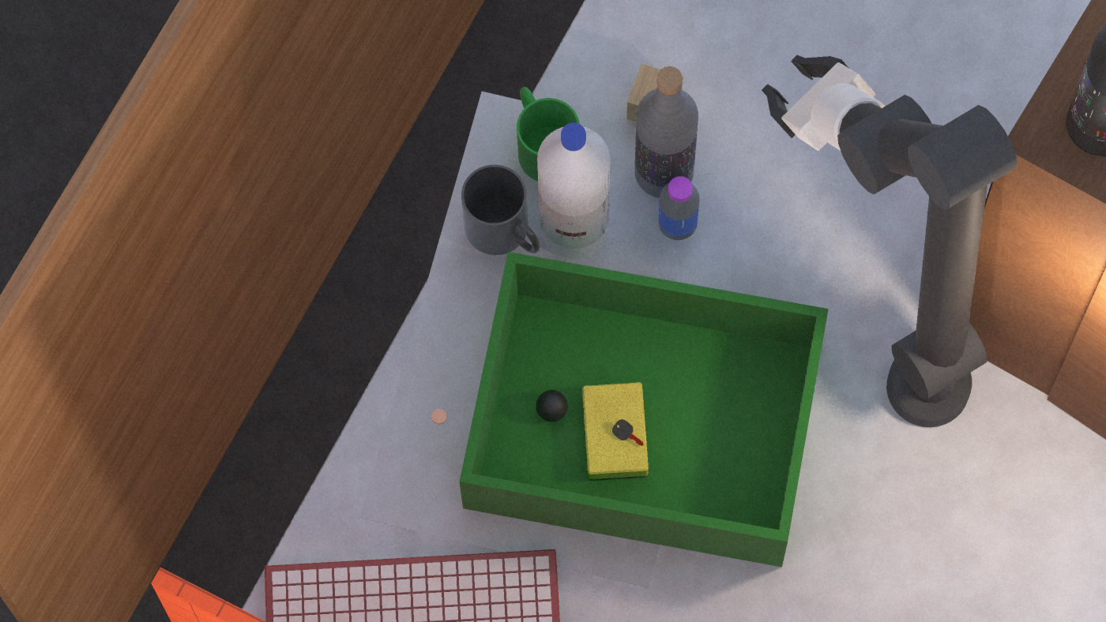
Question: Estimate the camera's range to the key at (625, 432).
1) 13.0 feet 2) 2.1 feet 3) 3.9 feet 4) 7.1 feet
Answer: 1

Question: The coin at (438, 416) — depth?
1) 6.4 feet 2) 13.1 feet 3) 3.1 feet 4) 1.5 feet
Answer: 2

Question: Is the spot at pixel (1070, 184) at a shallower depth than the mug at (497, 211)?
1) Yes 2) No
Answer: 1

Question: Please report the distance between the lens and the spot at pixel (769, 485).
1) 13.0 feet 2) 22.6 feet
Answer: 1

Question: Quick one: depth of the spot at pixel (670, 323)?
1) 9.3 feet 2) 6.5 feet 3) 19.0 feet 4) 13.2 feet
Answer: 4

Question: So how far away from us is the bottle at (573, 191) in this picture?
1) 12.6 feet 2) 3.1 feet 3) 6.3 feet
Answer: 1

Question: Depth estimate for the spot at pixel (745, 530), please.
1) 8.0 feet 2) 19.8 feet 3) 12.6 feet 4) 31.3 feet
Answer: 3

